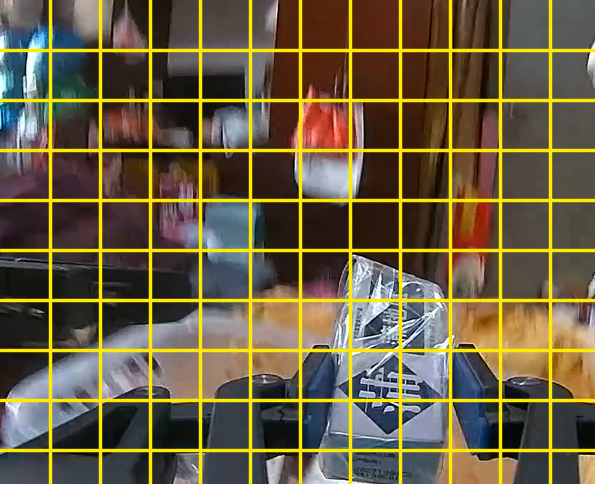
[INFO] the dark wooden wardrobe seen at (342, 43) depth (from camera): 7.7 feet
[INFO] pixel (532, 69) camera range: 7.5 feet
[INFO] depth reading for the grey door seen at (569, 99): 7.4 feet
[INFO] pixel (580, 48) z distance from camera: 7.1 feet
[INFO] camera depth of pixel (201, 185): 8.9 feet
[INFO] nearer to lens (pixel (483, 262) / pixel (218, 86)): pixel (483, 262)
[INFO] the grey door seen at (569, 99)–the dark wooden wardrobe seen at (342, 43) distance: 3.7 feet
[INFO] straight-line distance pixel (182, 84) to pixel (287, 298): 7.1 feet
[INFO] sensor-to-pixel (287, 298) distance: 4.5 feet
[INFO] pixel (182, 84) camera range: 10.2 feet
